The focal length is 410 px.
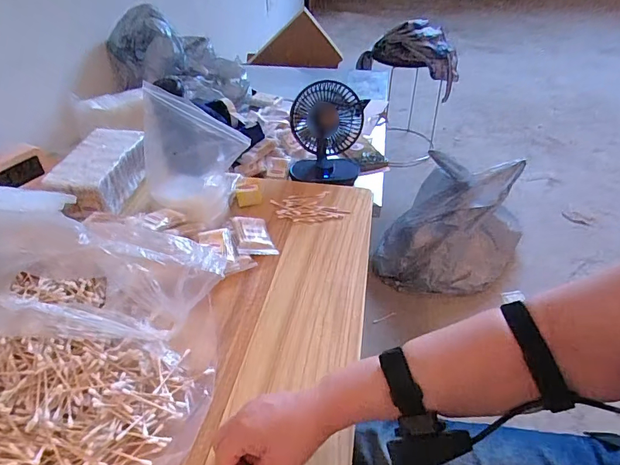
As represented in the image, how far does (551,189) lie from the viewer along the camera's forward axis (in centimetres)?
160.0

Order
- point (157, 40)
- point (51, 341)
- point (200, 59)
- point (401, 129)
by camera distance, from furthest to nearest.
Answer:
point (401, 129) > point (200, 59) > point (157, 40) > point (51, 341)

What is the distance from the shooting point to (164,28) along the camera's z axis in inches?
41.35

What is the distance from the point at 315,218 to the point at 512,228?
836 mm

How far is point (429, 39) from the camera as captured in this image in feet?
5.122

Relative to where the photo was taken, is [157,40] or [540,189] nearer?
[157,40]

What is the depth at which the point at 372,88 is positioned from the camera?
4.373ft

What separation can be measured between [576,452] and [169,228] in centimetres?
57.3

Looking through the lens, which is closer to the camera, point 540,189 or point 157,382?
point 157,382

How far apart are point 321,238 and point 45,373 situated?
1.407 feet

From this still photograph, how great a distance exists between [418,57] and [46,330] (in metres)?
1.522

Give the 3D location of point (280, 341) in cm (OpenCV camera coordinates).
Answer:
(-3.9, 14.3, 53.8)

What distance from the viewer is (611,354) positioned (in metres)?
0.325

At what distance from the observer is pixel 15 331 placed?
1.425 ft

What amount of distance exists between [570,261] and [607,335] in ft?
3.878

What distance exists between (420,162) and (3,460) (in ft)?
5.464

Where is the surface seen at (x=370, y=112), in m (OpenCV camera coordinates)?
(0.165, -0.332, 1.117)

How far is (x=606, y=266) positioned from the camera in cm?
134.3

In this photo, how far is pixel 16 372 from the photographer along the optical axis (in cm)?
45.1

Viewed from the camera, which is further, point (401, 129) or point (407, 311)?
point (401, 129)

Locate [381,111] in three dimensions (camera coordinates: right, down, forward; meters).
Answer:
(0.199, -0.341, 1.136)

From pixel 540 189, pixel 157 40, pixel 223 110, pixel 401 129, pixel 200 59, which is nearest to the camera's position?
pixel 223 110

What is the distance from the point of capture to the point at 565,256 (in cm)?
134.1
